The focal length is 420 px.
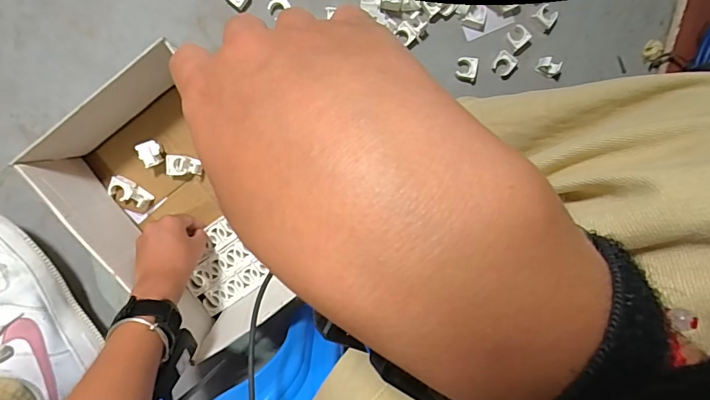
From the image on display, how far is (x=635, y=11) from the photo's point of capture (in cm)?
58.4

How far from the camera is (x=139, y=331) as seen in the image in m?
0.368

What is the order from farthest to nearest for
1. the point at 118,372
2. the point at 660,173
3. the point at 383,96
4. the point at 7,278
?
the point at 7,278
the point at 118,372
the point at 660,173
the point at 383,96

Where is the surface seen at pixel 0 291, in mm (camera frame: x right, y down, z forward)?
(-410, 105, 482)

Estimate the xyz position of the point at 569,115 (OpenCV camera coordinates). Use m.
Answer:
(0.139, -0.054, 0.269)

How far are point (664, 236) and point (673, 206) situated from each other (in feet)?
0.037

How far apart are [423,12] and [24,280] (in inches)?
23.55

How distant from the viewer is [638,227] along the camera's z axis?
0.509 ft

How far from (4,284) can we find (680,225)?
628mm

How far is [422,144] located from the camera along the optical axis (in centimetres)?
9.3

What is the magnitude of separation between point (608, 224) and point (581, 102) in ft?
0.419

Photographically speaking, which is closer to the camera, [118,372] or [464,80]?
[118,372]

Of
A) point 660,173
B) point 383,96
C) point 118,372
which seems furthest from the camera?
point 118,372

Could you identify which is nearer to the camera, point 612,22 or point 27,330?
point 27,330

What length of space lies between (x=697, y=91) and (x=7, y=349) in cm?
65.2

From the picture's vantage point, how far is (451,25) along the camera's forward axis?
56.9 centimetres

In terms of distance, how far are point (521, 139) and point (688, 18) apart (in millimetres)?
457

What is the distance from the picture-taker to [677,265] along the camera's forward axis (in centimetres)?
15.7

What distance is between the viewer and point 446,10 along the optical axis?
55.8 cm

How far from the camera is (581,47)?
0.579 metres

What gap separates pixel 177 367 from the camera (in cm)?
42.1

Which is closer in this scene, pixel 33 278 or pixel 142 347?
pixel 142 347

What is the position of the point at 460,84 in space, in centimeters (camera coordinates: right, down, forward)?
(14.7, -16.1, 58.1)
